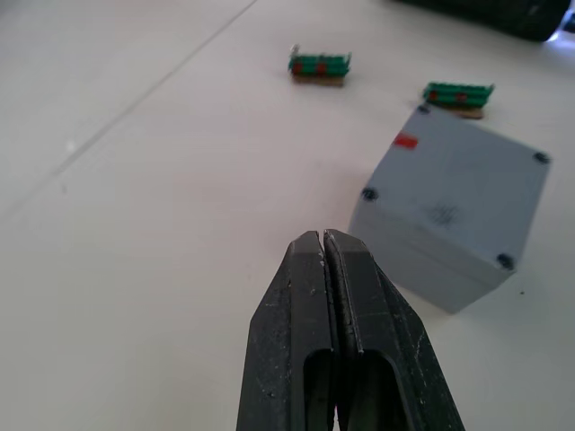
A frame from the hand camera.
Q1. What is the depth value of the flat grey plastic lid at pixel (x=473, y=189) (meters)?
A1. 0.164 metres

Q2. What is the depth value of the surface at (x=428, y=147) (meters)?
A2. 0.179 metres

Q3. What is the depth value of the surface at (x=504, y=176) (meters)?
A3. 0.169 metres

